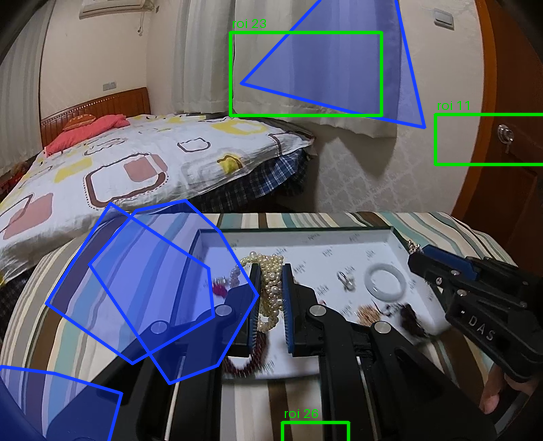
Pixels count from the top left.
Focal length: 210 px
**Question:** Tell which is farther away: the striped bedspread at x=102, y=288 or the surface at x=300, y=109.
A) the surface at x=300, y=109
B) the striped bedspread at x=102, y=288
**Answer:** A) the surface at x=300, y=109

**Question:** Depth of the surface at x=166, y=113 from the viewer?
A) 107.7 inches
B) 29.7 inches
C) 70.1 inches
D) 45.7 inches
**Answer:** C) 70.1 inches

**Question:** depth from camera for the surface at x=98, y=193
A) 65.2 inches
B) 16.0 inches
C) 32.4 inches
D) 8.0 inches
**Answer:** B) 16.0 inches

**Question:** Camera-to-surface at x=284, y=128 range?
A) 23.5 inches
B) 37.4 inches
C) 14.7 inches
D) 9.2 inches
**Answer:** B) 37.4 inches

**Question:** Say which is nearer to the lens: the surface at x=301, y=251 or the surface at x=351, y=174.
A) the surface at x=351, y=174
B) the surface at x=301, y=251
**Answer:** B) the surface at x=301, y=251

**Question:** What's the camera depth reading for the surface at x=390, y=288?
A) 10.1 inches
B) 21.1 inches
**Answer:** A) 10.1 inches

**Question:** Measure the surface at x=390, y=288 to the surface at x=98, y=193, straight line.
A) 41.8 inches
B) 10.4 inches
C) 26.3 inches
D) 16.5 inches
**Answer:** C) 26.3 inches

